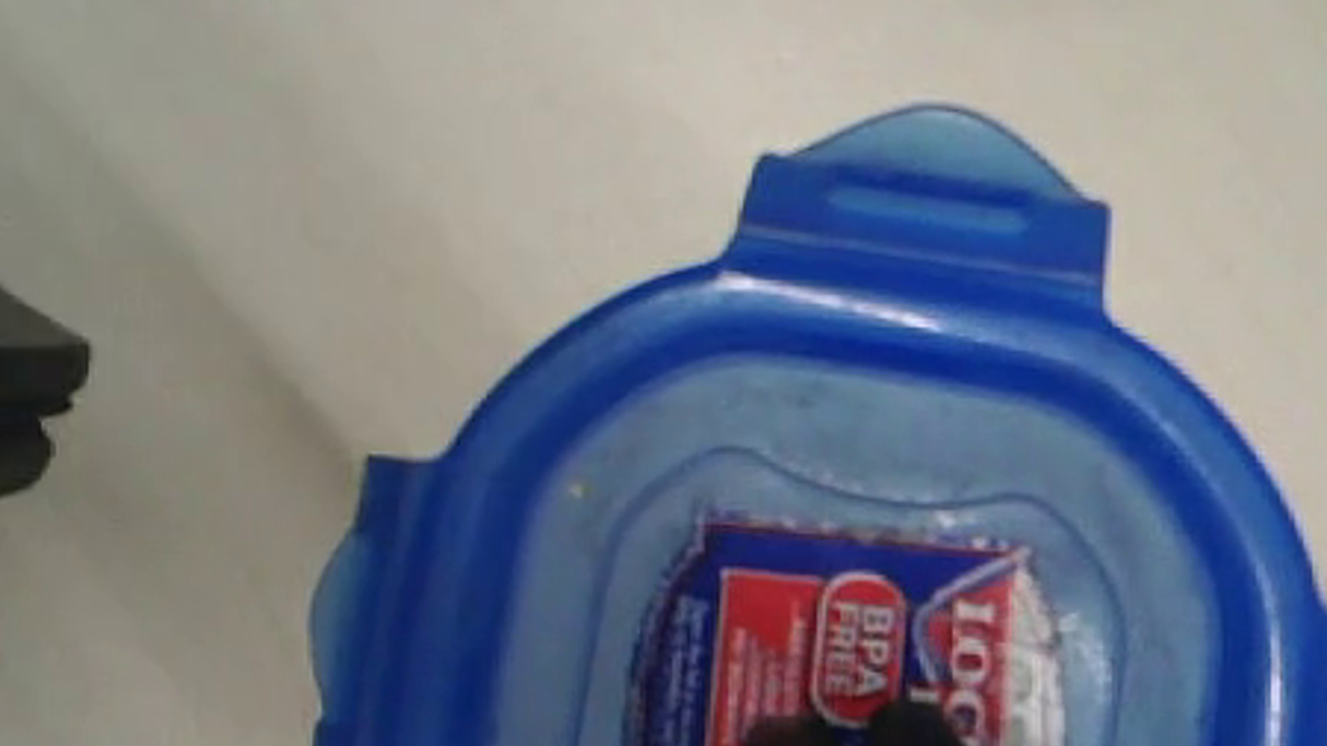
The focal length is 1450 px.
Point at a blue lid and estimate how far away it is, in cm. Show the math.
Location: (889, 405)
Opposite edges: (321, 588), (1305, 552)
Apparent size = √((1305 − 321)² + (588 − 552)²) = 985 px
Physical size ≈ 8.6 cm
Distance from the camera = focal length × physical size / apparent size = 1450 × 8.6 / 985 = 12.7 cm
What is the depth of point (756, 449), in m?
0.128
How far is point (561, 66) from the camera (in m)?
0.311
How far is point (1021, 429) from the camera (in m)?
0.126
